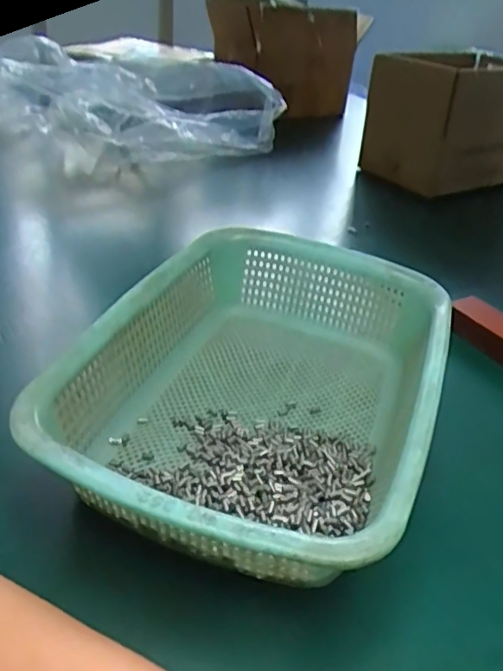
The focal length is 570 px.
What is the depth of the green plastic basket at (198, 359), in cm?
39.7
